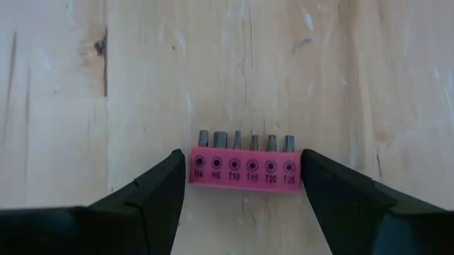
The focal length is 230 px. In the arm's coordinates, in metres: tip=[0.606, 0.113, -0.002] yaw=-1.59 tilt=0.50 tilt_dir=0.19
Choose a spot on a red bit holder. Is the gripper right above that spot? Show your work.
Red bit holder: at (243, 166)
Spot straight below the gripper: (248, 167)
Error right in the picture ≈ -0.002 m
Error up in the picture ≈ 0.000 m
Picture right, in the arm's axes = (cos(yaw), sin(yaw)) = (cos(-1.59), sin(-1.59)) = (-0.019, -1.000)
Picture up, in the arm's axes = (-sin(yaw), cos(yaw)) = (1.000, -0.019)
Move = error right * picture right + error up * picture up = -0.002 * (-0.019, -1.000) + 0.000 * (1.000, -0.019) = (0.000, 0.002) m
Goal = tip + move = (0.606, 0.113) + (0.000, 0.002) = (0.606, 0.115) m
Distance to move = sqrt(0.000^2 + 0.002^2) = 0.002 m
Lined up (within 0.02 m)? 0.002 < 0.02, so yes
